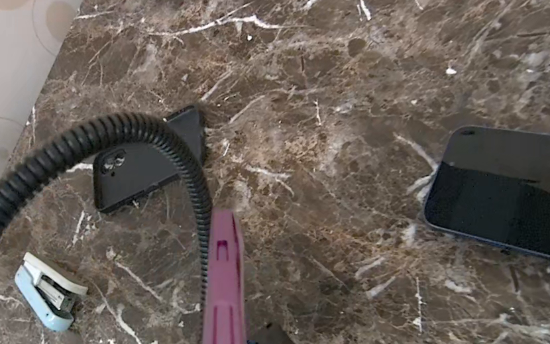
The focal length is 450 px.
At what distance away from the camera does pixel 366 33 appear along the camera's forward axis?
418 mm

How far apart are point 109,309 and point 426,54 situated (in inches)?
14.09

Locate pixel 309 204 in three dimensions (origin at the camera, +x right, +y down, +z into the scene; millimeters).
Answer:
(26, 27, 371)

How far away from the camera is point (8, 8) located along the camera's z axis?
2.204ft

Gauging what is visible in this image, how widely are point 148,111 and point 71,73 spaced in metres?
0.20

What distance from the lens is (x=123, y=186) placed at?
483 mm

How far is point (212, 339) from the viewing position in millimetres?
95

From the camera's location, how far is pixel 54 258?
0.50 metres

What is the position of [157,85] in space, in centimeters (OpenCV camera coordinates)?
(-14.1, -9.1, 53.1)

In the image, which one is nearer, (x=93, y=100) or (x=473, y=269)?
(x=473, y=269)

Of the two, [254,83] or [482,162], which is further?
[254,83]

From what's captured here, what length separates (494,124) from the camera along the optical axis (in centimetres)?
33.4

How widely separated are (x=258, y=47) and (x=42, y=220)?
0.33 m

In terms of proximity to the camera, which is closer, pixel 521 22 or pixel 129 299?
pixel 521 22

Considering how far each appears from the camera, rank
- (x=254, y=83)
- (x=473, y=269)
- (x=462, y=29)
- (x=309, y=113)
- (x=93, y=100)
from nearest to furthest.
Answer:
(x=473, y=269) → (x=462, y=29) → (x=309, y=113) → (x=254, y=83) → (x=93, y=100)

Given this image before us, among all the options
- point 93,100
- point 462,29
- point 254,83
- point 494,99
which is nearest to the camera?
point 494,99

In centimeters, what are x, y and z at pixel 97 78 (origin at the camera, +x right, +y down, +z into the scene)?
(-23.9, -11.4, 59.7)

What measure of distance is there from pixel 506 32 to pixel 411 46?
6.5 cm

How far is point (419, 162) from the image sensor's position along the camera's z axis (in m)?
0.35

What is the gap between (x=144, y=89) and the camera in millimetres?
540

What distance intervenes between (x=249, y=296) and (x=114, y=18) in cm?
45.0

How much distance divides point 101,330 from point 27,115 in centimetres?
43.9

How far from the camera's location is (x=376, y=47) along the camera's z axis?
1.337 ft
